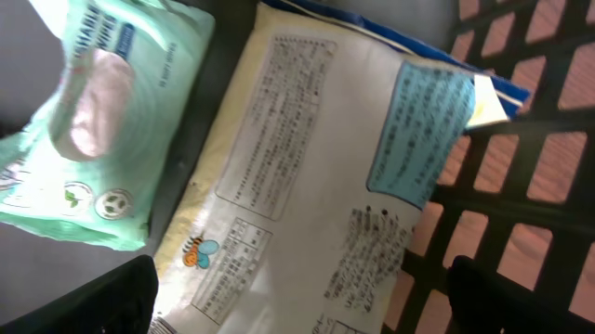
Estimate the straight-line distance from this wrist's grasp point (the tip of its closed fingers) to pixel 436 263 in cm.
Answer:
7.2

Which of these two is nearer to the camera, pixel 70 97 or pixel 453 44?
pixel 70 97

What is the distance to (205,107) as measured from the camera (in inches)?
6.42

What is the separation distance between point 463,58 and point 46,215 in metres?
0.21

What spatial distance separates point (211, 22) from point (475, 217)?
157 millimetres

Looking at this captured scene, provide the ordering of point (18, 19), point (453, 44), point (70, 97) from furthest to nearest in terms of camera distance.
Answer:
point (453, 44) > point (18, 19) > point (70, 97)

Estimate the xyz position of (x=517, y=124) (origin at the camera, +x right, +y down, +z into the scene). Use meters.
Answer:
(0.090, -0.018, 0.124)

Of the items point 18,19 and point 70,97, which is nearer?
point 70,97

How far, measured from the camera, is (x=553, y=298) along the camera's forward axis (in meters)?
0.09

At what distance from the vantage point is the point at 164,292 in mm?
141

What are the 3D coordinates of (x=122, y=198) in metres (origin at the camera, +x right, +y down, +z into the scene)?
(-0.075, 0.013, 0.127)

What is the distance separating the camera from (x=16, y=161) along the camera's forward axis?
10.7 cm

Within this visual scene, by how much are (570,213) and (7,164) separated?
19.1 centimetres

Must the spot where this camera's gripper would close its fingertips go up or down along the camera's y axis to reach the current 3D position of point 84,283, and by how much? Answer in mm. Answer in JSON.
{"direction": "down", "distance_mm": 26}

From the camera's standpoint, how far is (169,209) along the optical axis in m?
0.16

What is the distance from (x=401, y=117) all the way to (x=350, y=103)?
23 mm

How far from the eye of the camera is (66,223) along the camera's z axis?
120mm

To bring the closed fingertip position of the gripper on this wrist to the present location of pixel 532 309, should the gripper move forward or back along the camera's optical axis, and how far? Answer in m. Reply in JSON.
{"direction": "back", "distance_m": 0.032}

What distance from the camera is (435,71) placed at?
128mm

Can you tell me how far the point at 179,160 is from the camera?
161 mm

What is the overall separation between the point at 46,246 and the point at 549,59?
243 mm

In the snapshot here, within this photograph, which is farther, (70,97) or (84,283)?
(84,283)

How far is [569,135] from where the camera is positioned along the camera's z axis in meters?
0.10

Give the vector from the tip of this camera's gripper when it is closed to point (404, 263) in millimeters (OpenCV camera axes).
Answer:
(52, 13, 50)

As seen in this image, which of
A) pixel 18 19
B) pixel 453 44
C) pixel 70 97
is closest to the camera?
pixel 70 97

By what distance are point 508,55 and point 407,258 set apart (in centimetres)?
10.8

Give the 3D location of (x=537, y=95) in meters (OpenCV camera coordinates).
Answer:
(0.097, -0.029, 0.121)
